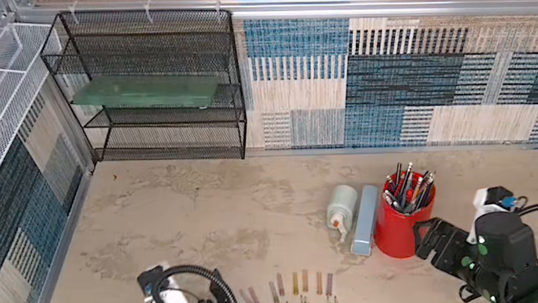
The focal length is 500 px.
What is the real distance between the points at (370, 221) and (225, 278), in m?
0.316
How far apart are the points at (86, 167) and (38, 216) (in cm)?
24.8
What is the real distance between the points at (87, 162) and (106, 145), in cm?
14.3
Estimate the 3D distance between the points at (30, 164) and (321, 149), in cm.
64.9
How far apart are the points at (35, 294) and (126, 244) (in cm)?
20.7
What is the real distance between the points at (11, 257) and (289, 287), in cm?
53.0
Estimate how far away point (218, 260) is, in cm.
104.6
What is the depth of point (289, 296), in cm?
98.4
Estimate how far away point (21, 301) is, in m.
0.981
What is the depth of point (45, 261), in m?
1.075
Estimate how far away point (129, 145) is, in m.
1.250
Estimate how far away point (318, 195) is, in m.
1.155
